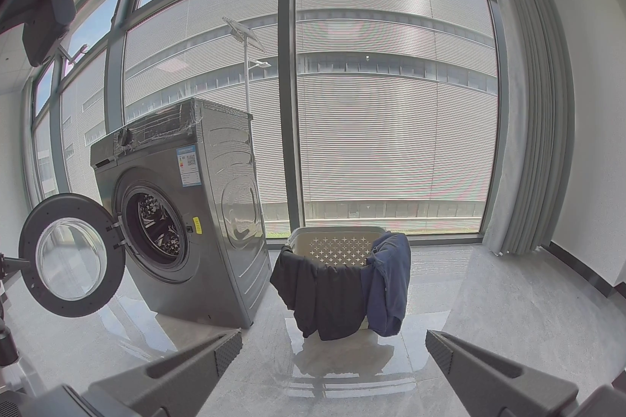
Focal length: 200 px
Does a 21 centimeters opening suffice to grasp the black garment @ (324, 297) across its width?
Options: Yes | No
No
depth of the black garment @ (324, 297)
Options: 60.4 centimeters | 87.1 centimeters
60.4 centimeters
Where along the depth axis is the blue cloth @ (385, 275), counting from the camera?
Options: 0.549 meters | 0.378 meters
0.549 meters
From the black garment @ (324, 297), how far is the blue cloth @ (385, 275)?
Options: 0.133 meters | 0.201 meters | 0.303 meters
0.201 meters
